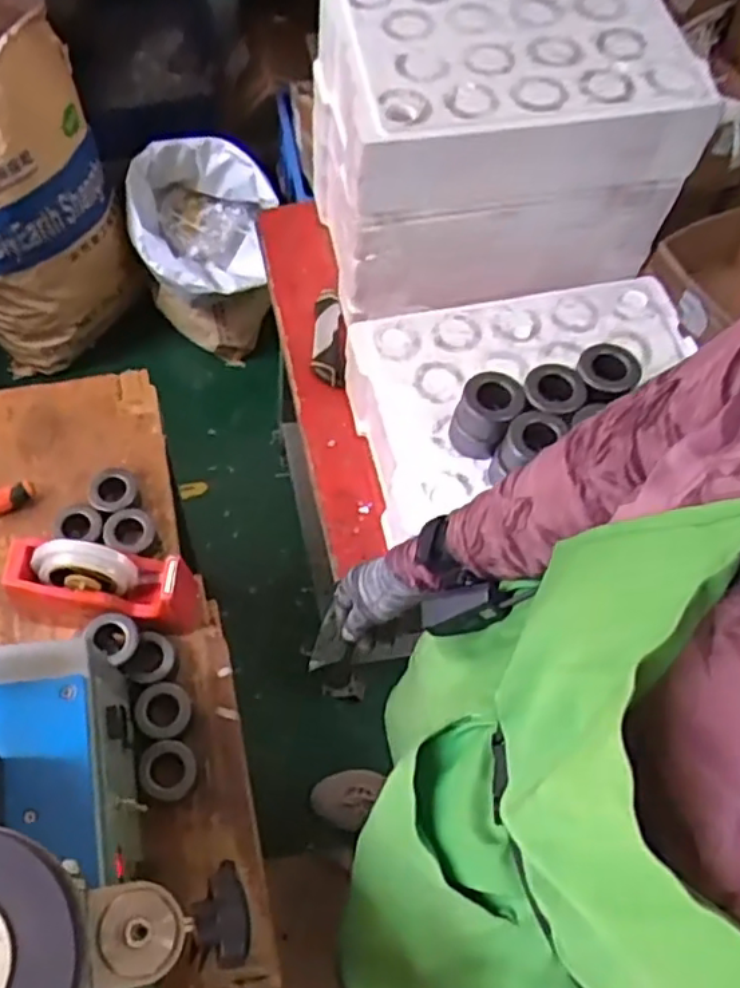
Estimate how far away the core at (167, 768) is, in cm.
80.9
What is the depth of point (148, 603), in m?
0.82
